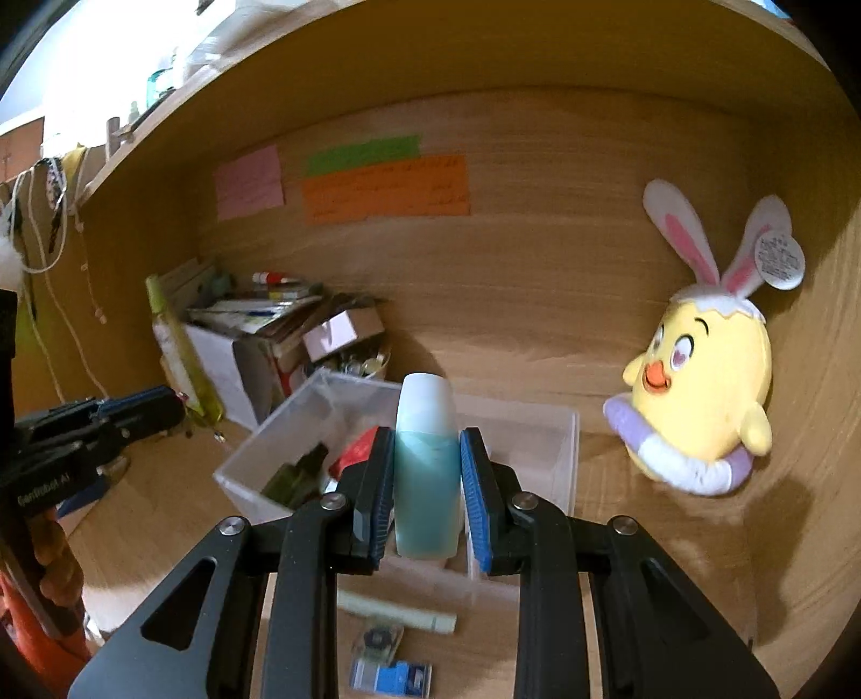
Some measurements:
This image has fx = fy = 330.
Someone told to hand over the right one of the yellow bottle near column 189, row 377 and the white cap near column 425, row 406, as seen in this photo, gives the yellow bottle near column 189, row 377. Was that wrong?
yes

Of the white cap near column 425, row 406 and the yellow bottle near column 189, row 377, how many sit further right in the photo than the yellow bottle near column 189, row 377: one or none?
one

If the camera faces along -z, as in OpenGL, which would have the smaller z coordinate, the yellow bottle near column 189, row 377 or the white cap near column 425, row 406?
the yellow bottle

